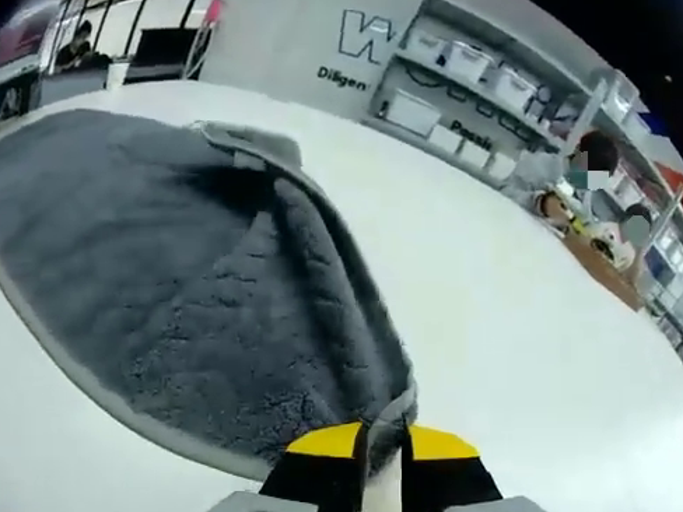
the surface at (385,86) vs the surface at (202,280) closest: The surface at (202,280).
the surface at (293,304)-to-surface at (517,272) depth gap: 195 millimeters.
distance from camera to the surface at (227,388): 108 millimeters.
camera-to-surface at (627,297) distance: 619 millimeters.
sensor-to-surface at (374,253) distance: 249 millimeters.
